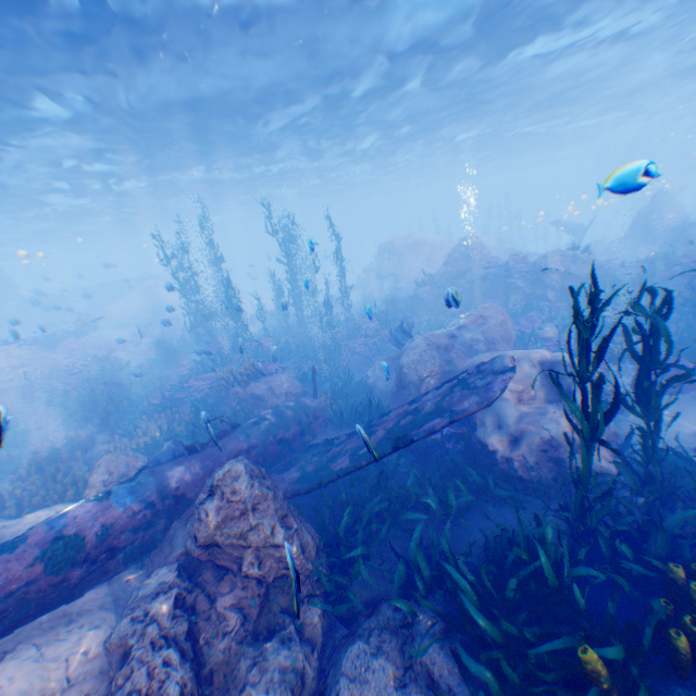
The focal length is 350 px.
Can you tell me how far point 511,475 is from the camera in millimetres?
6594

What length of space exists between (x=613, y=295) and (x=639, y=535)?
3341mm

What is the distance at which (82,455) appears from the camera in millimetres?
10867

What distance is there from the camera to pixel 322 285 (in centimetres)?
5881

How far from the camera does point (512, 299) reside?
17.1 metres

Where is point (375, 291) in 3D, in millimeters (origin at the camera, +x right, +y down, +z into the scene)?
(2516, -5082, 31578)

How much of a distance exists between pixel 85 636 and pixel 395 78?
72.7 feet

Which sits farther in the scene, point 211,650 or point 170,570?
point 170,570

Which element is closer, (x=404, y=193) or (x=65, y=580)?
(x=65, y=580)

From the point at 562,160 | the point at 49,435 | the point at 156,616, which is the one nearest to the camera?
the point at 156,616

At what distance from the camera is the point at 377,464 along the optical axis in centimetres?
840

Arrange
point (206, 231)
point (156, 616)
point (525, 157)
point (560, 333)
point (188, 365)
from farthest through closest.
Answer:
point (525, 157)
point (206, 231)
point (188, 365)
point (560, 333)
point (156, 616)

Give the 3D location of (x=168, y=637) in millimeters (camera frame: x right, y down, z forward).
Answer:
(-2182, 3513, 4219)

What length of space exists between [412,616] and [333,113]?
2311 cm

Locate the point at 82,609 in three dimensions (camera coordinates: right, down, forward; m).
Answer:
(-4.06, 3.99, 5.31)

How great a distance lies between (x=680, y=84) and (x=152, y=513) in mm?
43034

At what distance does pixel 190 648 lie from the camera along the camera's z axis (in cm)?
431

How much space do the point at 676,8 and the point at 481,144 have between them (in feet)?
64.5

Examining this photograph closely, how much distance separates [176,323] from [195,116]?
1897cm

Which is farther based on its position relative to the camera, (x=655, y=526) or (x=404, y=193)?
(x=404, y=193)

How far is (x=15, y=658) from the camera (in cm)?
443

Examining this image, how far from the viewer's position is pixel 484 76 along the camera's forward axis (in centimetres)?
1895

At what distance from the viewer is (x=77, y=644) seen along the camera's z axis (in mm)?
4734
